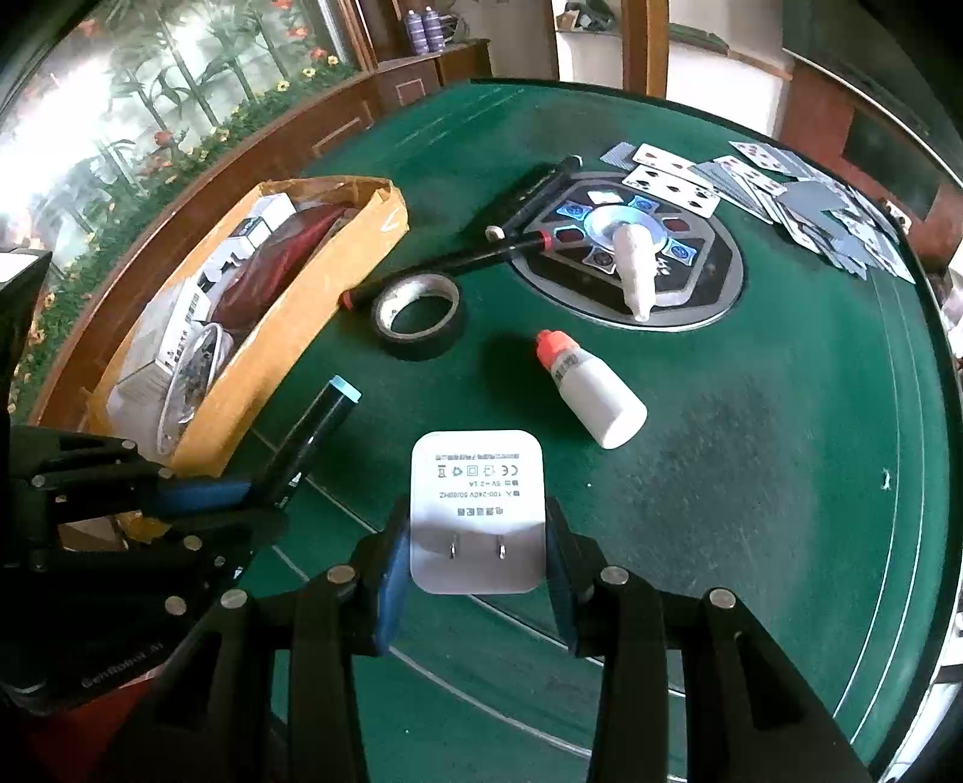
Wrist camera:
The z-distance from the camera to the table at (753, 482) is 154 mm.
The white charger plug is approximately 41 mm in width.
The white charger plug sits 107 mm from the camera.
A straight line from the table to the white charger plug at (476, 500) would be 155 mm long.
